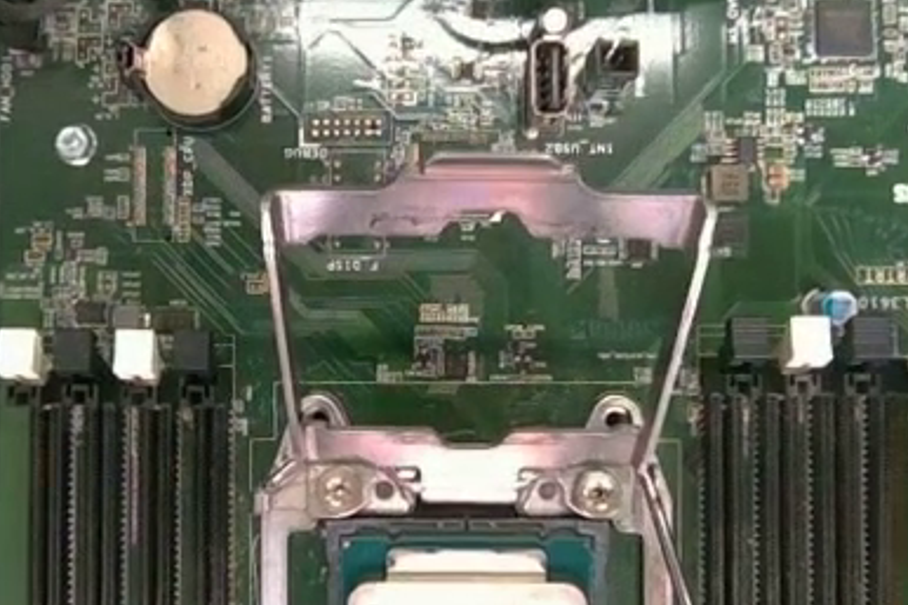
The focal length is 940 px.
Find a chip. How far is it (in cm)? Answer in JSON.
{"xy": [840, 17], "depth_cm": 17.6}
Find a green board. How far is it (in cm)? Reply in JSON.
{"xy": [786, 85], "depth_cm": 17.6}
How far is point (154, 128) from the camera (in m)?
0.178
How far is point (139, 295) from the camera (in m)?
0.176
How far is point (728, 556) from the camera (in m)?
0.170
